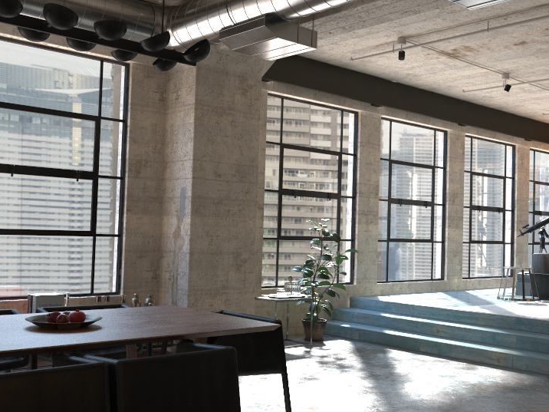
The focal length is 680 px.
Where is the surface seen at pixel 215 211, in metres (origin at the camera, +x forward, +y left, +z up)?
(7.50, 0.65, -0.06)

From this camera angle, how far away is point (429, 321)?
8314mm

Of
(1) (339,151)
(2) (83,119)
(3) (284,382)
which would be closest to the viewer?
(3) (284,382)

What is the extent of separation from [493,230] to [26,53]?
877 cm

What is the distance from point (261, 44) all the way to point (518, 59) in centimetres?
407

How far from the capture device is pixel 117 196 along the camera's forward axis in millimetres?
7453

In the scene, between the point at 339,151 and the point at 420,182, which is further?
the point at 420,182

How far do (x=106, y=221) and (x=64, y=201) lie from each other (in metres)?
0.50

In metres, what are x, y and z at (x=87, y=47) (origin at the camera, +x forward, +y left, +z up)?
(4.41, 1.19, 1.02)

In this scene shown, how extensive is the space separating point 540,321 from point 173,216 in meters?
4.26

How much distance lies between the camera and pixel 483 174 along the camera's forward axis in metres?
12.2

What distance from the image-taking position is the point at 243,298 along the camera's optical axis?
7.75 m

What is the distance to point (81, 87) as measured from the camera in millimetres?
7196

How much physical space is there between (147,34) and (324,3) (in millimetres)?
2188

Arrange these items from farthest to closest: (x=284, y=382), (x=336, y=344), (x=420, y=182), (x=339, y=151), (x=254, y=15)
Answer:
1. (x=420, y=182)
2. (x=339, y=151)
3. (x=336, y=344)
4. (x=254, y=15)
5. (x=284, y=382)

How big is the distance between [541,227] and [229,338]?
934 cm

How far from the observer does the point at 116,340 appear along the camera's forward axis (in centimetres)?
365

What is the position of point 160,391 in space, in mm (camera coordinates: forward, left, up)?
(3297, 546, -892)

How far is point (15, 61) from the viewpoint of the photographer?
6755 millimetres

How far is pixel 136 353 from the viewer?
17.1 ft

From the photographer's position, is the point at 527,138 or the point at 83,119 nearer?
the point at 83,119

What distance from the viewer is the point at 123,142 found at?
7.50m

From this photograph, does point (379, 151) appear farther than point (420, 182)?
No
